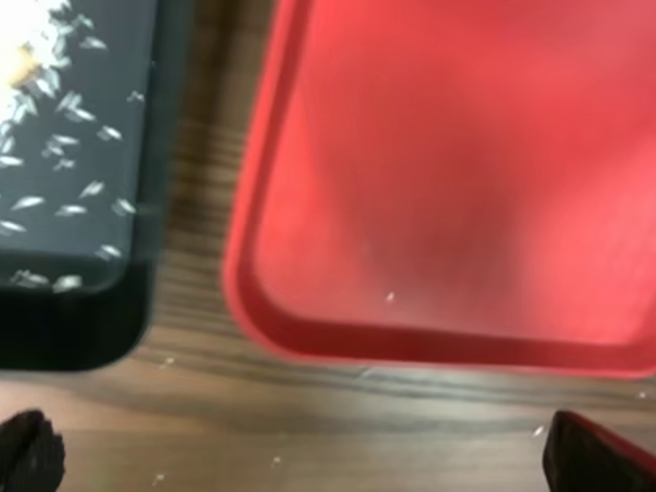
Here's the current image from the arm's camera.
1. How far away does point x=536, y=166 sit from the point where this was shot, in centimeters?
The camera is 24.1 cm from point x=536, y=166.
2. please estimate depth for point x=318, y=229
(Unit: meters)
About 0.218 m from the camera.
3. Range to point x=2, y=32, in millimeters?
Estimated at 153 mm.
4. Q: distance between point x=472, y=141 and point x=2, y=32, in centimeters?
It comes to 18.0 cm.
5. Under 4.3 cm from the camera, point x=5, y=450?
no
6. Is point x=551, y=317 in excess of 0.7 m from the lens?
no
